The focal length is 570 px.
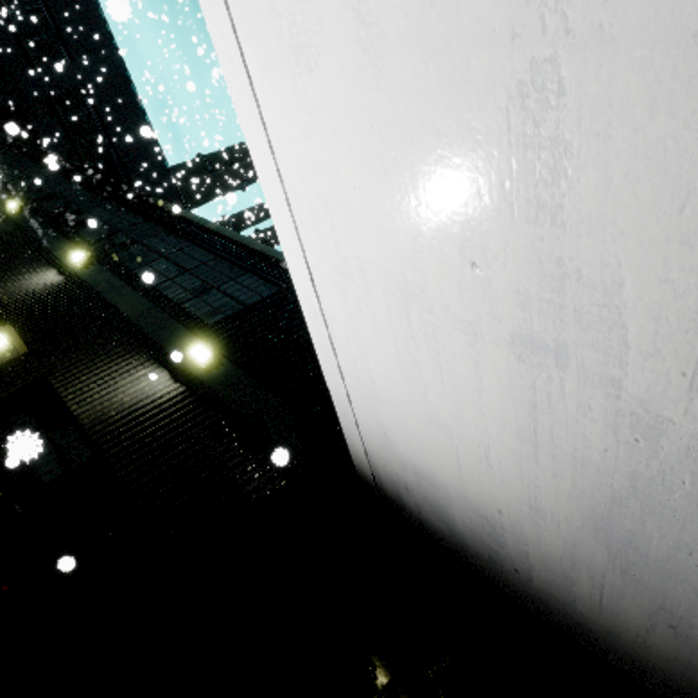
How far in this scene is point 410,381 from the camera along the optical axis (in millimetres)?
3212

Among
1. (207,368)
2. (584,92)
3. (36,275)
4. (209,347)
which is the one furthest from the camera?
(36,275)

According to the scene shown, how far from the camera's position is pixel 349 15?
2250 mm

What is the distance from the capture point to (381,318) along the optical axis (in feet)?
10.3

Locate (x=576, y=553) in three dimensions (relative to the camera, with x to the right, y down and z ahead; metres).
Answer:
(1.14, 1.02, 2.64)

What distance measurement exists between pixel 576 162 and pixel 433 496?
255 centimetres

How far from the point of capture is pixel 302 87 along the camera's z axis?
2.72m

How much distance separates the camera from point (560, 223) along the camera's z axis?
1.85 meters

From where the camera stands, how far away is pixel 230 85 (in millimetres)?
3236

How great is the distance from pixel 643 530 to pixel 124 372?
7.89 m

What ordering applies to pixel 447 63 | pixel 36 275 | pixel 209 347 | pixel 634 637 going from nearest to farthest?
pixel 447 63, pixel 634 637, pixel 209 347, pixel 36 275

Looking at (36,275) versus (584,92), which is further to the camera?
(36,275)

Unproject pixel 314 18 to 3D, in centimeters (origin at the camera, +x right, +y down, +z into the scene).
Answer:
(-11, -124, 242)

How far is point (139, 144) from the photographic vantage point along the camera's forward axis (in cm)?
3586

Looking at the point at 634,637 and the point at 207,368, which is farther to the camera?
the point at 207,368

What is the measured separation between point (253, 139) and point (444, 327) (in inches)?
59.0

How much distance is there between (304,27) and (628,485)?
223cm

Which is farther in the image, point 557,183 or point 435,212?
point 435,212

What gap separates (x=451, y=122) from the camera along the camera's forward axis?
206cm

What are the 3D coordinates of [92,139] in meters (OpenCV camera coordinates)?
(-13.37, -10.85, 34.66)

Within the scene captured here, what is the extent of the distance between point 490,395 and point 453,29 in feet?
4.72

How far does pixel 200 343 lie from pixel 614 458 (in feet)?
23.4

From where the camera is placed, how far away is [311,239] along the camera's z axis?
11.0 ft
